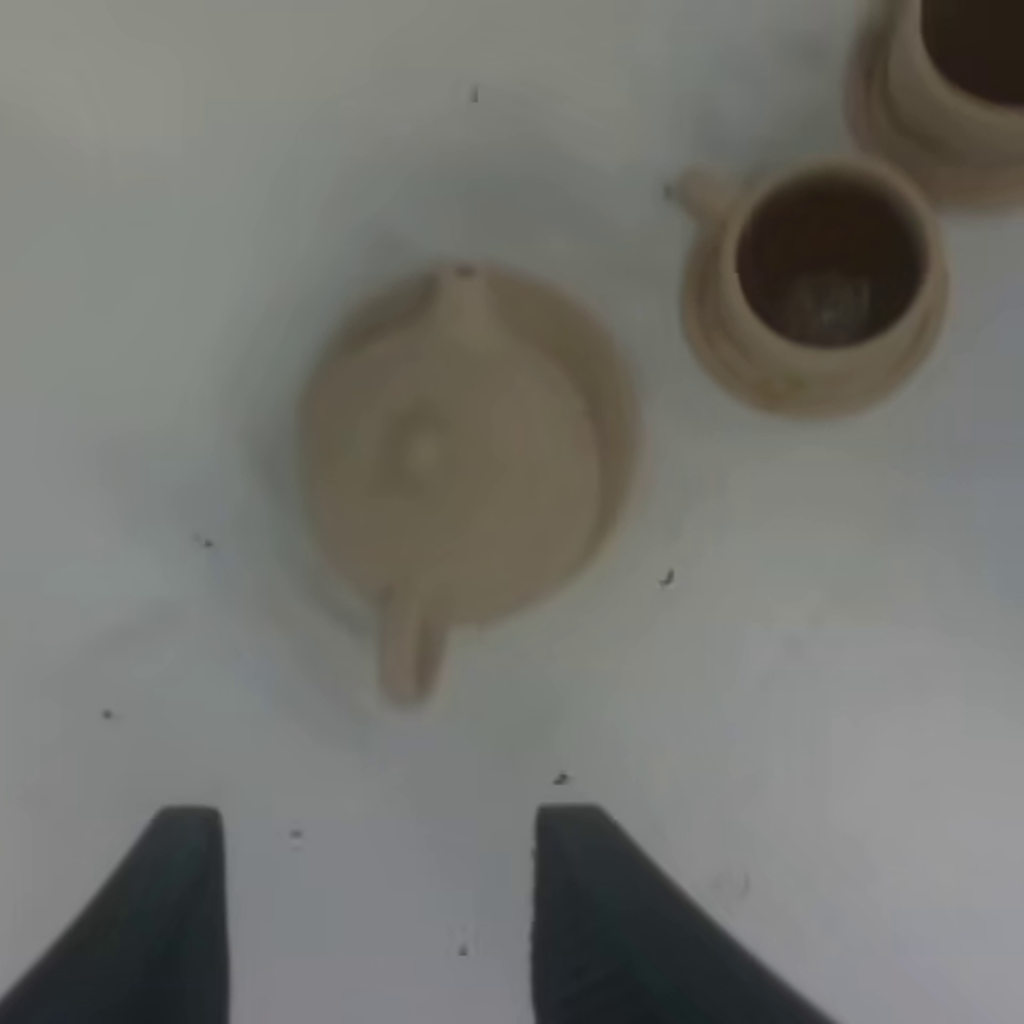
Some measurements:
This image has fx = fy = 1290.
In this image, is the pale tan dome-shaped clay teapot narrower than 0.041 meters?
no

